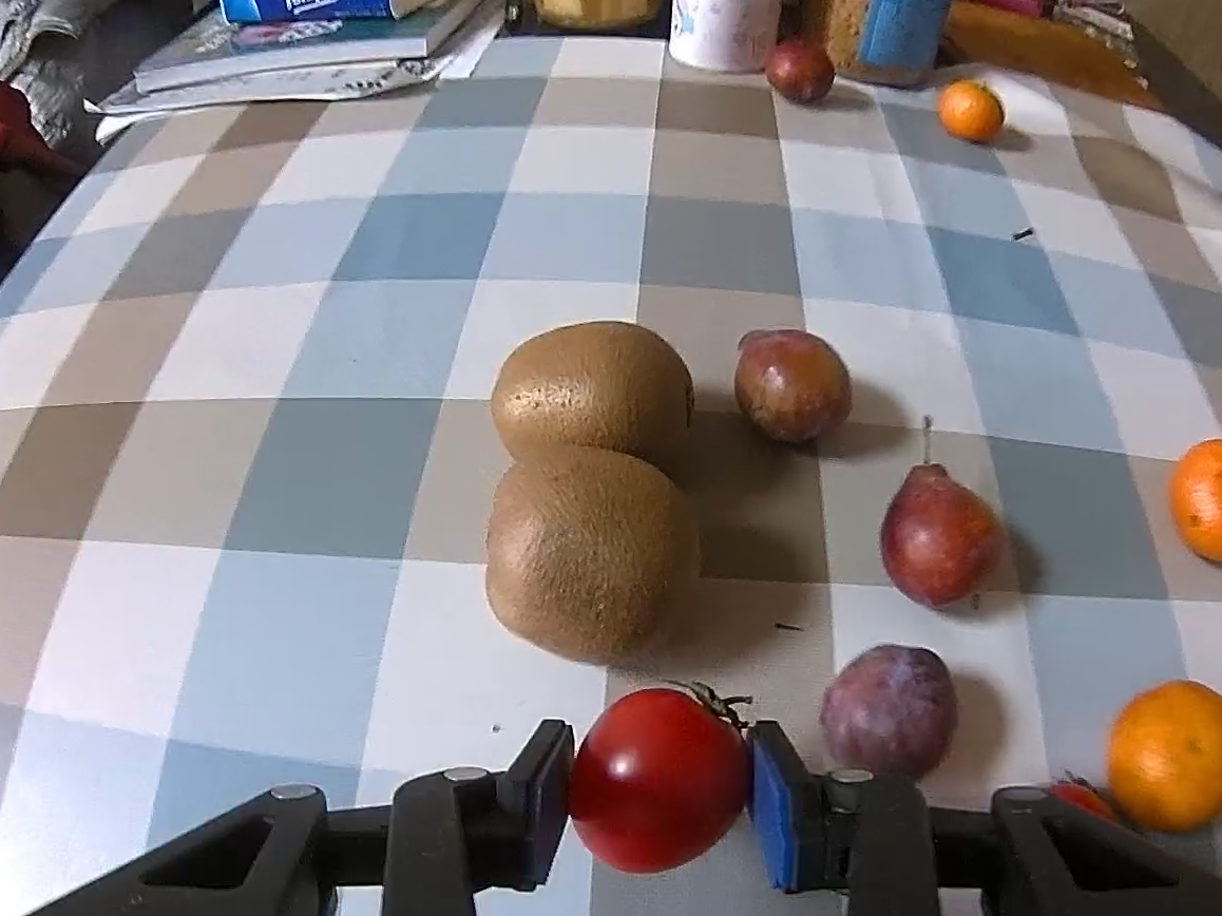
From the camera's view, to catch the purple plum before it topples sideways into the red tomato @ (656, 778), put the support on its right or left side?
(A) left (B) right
(A) left
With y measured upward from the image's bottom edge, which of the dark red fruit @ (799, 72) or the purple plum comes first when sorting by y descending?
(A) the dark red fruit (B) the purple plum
(A) the dark red fruit
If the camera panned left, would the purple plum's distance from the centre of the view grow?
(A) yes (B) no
(A) yes
